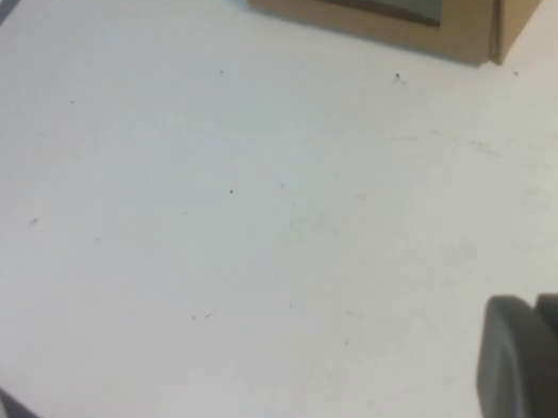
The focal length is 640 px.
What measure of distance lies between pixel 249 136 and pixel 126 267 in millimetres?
165

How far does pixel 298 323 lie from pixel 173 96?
0.979 ft

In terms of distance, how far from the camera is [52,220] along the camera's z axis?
0.603 m

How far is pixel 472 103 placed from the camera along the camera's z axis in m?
0.559

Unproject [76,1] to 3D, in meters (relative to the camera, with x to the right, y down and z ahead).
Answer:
(-0.249, -0.255, 0.803)

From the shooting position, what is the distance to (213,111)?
0.634 meters

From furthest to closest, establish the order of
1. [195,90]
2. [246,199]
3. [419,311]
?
[195,90], [246,199], [419,311]

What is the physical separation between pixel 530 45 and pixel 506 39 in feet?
0.118

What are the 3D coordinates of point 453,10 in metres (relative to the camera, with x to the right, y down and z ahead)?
(0.144, -0.165, 0.538)

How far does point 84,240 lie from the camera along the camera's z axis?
0.578m

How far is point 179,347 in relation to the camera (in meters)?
0.493

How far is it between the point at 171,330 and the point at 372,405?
0.168m

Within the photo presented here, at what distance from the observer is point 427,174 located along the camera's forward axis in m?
0.528

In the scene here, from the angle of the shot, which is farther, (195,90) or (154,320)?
(195,90)

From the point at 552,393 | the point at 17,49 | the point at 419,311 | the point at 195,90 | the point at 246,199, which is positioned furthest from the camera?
the point at 17,49

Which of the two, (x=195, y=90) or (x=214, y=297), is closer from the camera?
(x=214, y=297)

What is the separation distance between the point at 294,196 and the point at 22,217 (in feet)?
0.867

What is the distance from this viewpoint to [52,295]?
1.809 feet

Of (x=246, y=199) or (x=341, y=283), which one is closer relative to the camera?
(x=341, y=283)

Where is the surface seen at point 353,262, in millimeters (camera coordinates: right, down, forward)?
(57, 41, 498)

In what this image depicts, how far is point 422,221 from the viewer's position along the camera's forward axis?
50.4 centimetres

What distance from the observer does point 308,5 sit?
0.643 m

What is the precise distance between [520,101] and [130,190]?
0.353 metres
